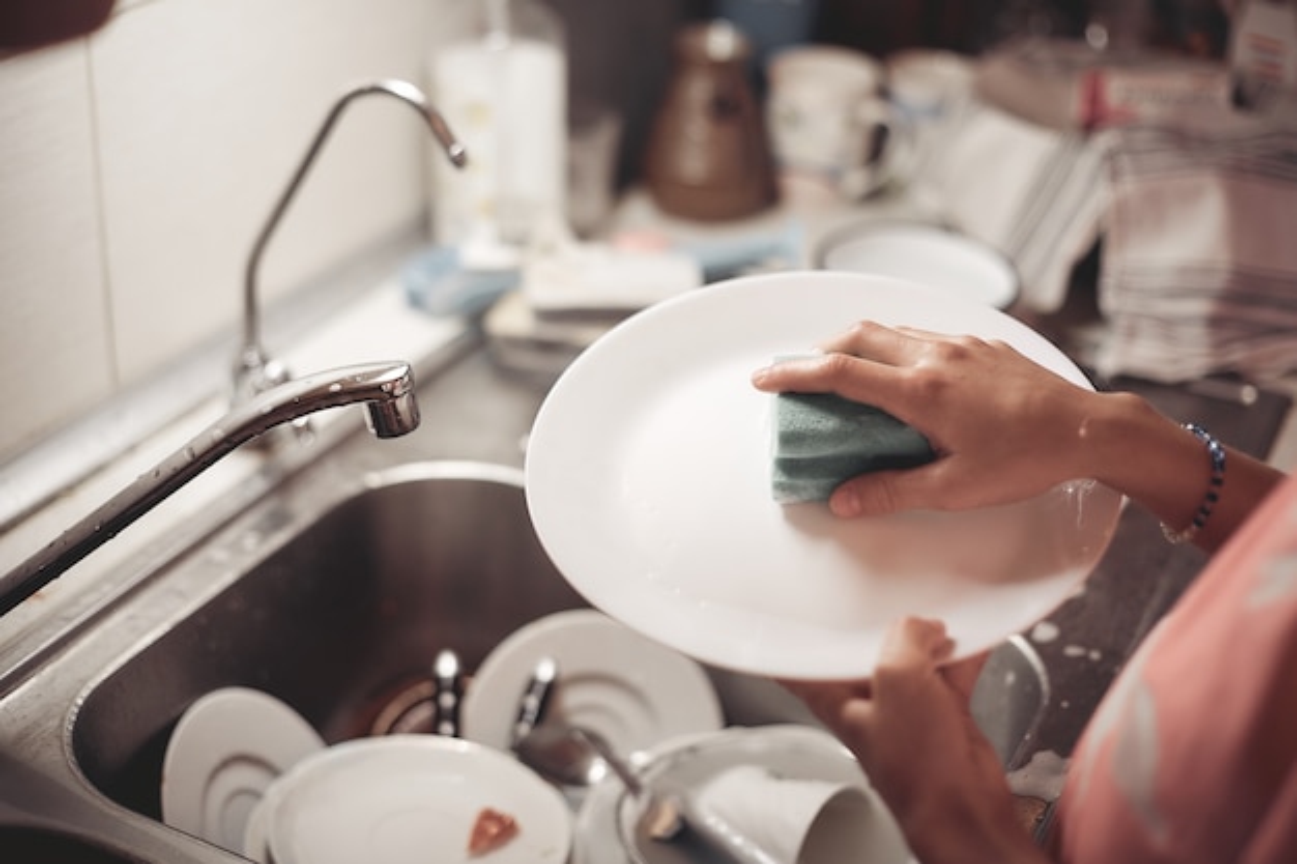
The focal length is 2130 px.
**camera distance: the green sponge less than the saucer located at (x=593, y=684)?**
yep

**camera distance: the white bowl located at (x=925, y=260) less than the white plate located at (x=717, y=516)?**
nope

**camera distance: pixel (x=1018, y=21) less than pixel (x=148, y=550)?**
nope

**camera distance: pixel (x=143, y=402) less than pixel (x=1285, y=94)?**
yep

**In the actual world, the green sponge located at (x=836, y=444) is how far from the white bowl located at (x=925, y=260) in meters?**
Between the green sponge located at (x=836, y=444) and the white bowl located at (x=925, y=260), the distance is 0.52 metres.

